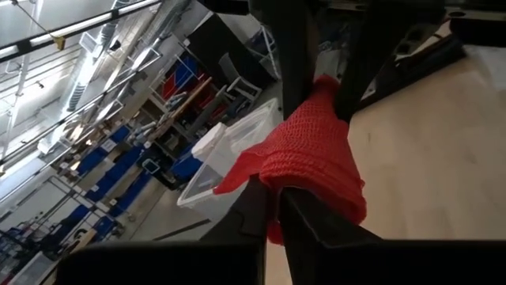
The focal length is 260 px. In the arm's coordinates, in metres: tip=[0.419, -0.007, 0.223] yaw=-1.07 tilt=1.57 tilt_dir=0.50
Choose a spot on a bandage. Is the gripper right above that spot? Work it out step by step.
Bandage: pixel (316, 159)
Spot straight below the gripper: (278, 189)
Gap right in the picture ≈ 0.021 m
Gap up in the picture ≈ -0.009 m (as if seen from straight overhead; perspective puts the point's pixel above the landing spot)
Picture right, in the arm's axes = (cos(yaw), sin(yaw)) = (cos(-1.07), sin(-1.07)) = (0.480, -0.877)
Picture up, in the arm's axes = (-sin(yaw), cos(yaw)) = (0.877, 0.480)
Move = gap right · picture right + gap up · picture up = 0.021 · (0.480, -0.877) + (-0.009) · (0.877, 0.480) = (0.002, -0.023) m
New position = tip + move = (0.419, -0.007) + (0.002, -0.023) = (0.421, -0.030) m
Length of the move = √(0.002² + (-0.023)²) = 0.023 m
Lined up (within 0.02 m)? 0.023 ≥ 0.02, so no
